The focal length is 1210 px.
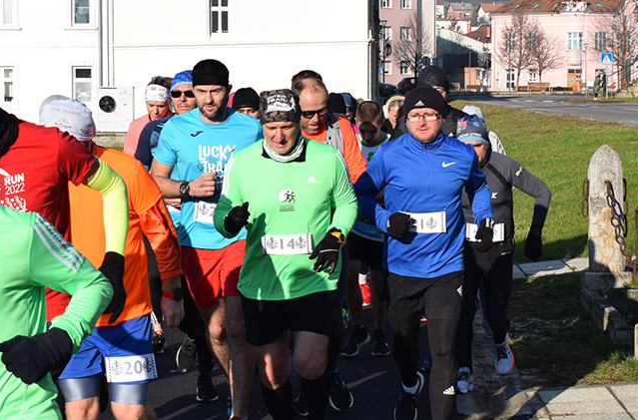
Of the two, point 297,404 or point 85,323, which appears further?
point 297,404

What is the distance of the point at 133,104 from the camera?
5013cm

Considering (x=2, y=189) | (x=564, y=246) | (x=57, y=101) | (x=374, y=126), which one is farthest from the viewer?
(x=564, y=246)

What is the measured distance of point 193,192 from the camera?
7095mm

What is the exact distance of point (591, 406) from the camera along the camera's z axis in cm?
816

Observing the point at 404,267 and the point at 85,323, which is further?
the point at 404,267

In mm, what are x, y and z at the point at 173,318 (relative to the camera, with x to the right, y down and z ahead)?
(-890, 664, 7350)

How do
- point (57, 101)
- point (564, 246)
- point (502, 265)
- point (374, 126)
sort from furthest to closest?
point (564, 246) > point (374, 126) > point (502, 265) > point (57, 101)

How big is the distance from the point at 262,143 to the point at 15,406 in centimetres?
345

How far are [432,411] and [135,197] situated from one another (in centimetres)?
214

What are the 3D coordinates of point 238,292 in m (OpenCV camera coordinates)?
(-0.50, 0.51, 7.49)

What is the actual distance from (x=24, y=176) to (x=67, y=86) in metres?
47.5

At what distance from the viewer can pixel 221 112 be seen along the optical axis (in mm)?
8010

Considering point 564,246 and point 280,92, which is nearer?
point 280,92

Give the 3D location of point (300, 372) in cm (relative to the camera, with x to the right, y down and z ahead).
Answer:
(-11, 92, 685)

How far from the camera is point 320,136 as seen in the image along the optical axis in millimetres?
8706

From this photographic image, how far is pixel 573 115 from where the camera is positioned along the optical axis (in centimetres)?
4038

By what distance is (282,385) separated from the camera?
6.82m

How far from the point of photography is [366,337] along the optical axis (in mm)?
11026

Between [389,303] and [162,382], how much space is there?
2840 millimetres

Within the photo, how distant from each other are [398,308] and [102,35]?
45.3m

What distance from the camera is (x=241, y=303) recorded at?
7.34 metres

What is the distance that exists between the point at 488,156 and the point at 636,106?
127 ft
